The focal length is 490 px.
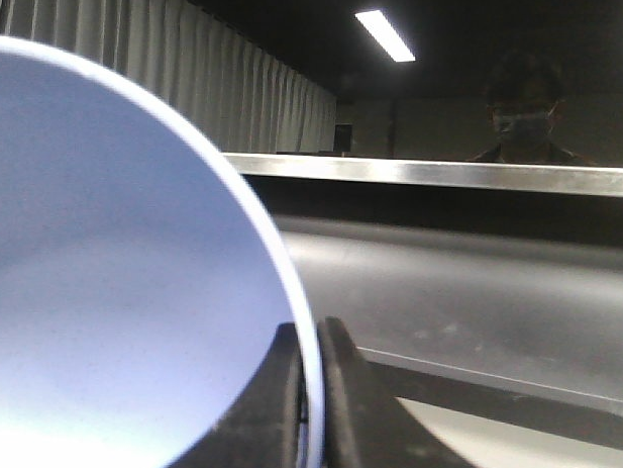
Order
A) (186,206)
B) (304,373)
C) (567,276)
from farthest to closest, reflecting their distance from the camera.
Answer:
(567,276) → (186,206) → (304,373)

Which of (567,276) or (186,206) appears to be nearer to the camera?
(186,206)

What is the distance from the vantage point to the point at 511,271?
0.301 metres

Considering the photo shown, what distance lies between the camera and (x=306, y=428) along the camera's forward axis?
94 millimetres

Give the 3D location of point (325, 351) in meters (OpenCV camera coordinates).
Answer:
(0.003, 0.023, 0.097)

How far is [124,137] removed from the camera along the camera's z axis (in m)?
0.126

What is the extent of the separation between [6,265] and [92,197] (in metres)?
0.035

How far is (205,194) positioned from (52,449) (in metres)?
0.089

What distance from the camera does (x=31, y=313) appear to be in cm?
15.1

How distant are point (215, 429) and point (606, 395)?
0.251 m

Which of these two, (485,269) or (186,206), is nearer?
(186,206)

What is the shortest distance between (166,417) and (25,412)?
0.137ft

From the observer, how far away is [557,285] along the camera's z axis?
0.290 m

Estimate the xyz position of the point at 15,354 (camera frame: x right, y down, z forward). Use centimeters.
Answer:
(-8.8, 3.6, 15.0)

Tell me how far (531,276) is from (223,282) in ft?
0.722

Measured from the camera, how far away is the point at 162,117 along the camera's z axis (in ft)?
0.313

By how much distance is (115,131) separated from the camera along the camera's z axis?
12.5 centimetres

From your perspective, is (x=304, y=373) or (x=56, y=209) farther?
(x=56, y=209)

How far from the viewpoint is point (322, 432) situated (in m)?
0.092

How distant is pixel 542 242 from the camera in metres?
0.300

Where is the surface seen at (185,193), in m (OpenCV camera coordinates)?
(-0.034, -0.011, 0.134)

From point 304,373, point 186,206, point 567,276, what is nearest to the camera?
point 304,373
